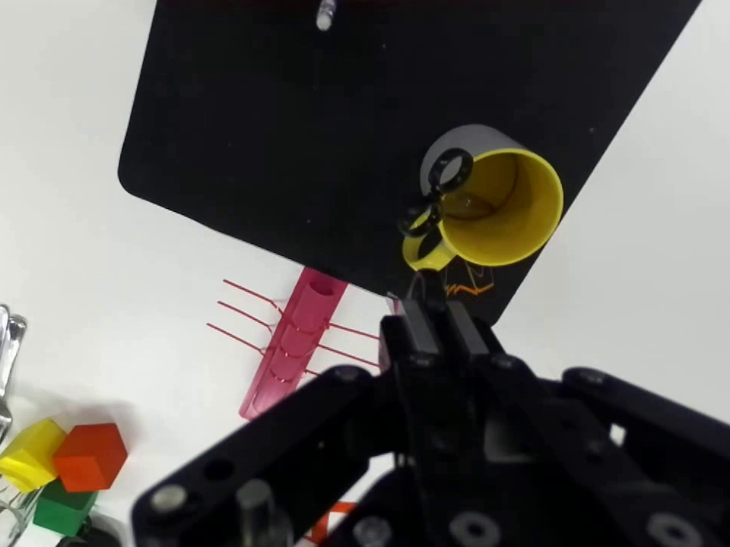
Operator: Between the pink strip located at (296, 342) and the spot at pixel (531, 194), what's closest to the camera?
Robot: The spot at pixel (531, 194).
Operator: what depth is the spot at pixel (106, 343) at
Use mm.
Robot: About 517 millimeters.
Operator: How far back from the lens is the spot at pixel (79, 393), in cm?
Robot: About 54.5 centimeters.
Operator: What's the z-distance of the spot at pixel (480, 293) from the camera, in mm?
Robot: About 487 millimeters.
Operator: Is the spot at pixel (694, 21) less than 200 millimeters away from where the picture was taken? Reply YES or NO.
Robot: NO.
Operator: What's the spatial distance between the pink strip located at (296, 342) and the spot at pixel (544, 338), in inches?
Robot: About 9.3 inches.
